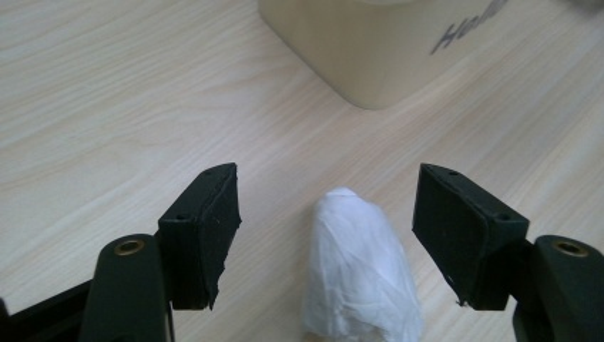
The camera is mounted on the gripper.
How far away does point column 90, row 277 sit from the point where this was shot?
That's 0.150 metres.
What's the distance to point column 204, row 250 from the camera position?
Depth: 0.072 metres.
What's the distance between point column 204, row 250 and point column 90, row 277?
Just about 0.117 metres.
